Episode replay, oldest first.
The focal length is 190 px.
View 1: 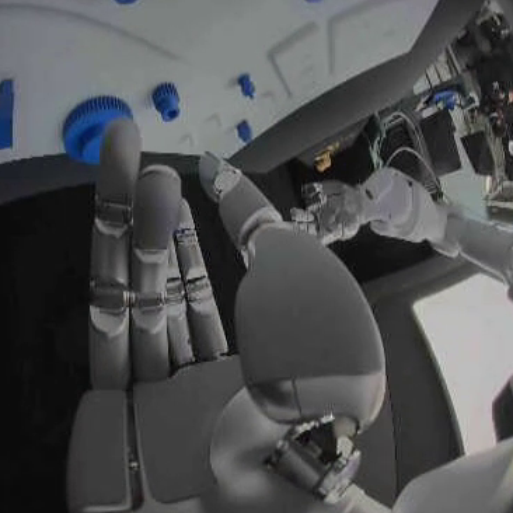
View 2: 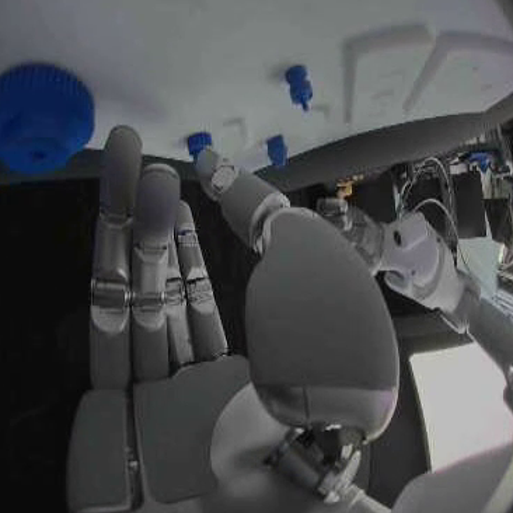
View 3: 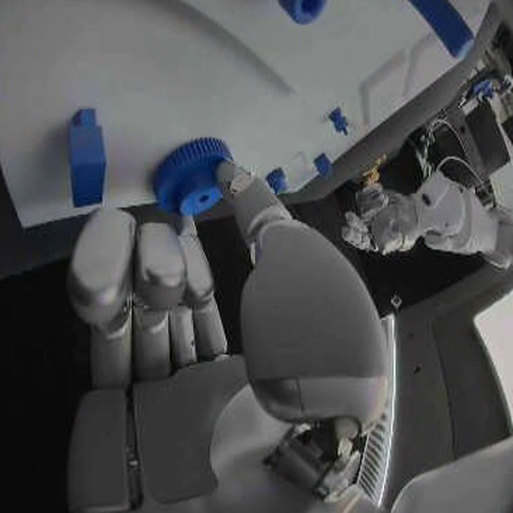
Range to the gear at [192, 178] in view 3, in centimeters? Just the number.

11.2

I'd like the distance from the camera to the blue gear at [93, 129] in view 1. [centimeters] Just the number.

9.2

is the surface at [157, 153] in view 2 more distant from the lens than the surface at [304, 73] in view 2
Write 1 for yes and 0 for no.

1

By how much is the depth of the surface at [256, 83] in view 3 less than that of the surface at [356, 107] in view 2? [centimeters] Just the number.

4.1

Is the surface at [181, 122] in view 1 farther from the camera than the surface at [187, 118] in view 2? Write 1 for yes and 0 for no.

1

